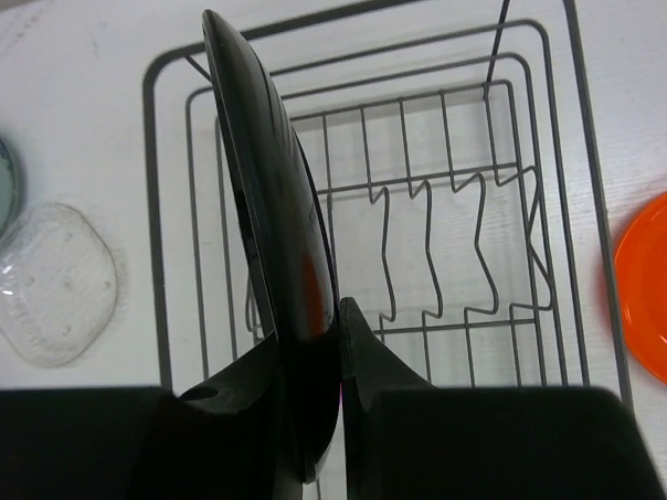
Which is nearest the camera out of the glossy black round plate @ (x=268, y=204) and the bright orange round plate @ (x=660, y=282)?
It looks like the glossy black round plate is nearer.
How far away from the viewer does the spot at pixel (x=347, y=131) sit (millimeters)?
It's 356 millimeters away.
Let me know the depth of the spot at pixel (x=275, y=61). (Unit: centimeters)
Roughly 37.5 centimeters from the viewpoint.
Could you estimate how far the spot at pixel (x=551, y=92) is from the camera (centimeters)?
The camera is 29.9 centimeters from the spot at pixel (x=551, y=92).
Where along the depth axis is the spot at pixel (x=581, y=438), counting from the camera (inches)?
Close to 1.2 inches.
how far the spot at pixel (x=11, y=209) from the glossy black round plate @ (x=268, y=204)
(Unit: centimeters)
Just about 45.7 centimeters.
